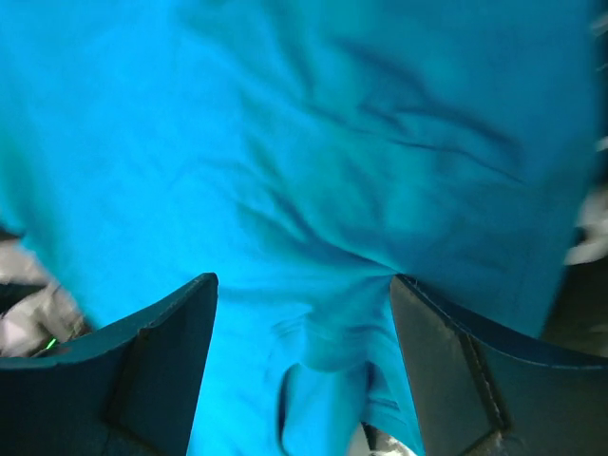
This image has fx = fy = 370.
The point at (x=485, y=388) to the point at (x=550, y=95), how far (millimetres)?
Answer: 81 millimetres
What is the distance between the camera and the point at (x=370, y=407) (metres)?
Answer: 0.188 metres
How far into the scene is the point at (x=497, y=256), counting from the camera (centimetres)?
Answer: 12.7 centimetres
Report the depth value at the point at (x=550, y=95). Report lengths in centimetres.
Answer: 10.1 centimetres
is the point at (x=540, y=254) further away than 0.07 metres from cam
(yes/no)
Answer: yes
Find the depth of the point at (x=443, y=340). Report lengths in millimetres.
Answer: 95 millimetres
